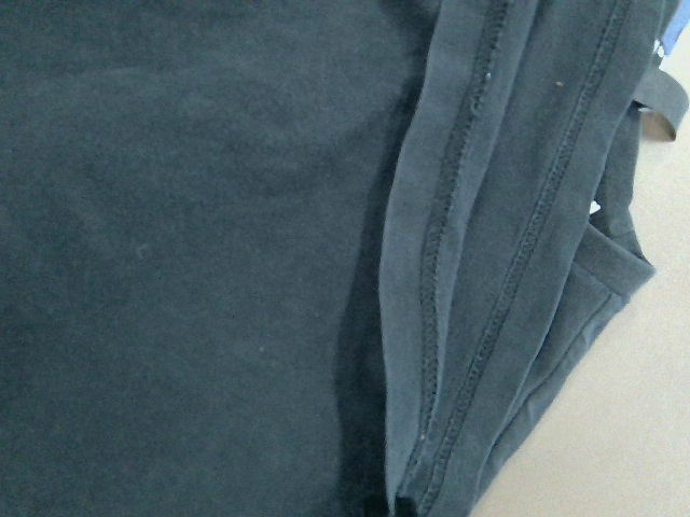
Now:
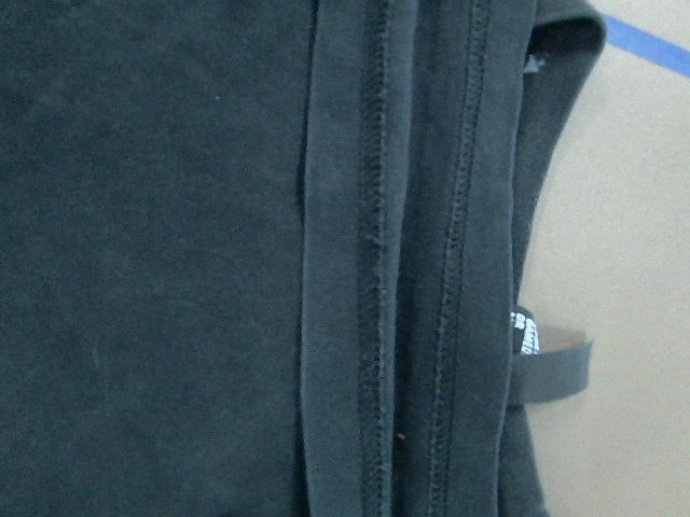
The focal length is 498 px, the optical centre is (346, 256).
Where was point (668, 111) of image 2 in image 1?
out of view
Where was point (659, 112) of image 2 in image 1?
out of view
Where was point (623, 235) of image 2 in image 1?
out of view
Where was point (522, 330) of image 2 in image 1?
moved
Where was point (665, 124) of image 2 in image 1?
out of view
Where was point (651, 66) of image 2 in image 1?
out of view
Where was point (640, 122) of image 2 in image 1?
out of view
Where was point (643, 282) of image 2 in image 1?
out of view
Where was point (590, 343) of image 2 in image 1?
out of view
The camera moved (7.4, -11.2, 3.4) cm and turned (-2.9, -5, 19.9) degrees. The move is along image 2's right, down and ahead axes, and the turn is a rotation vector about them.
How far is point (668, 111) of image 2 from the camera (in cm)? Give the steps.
Same point in image 1: out of view, so can't triangulate
Depth ≈ 18.4 cm
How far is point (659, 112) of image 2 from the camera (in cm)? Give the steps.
Same point in image 1: out of view, so can't triangulate
Depth ≈ 18.3 cm
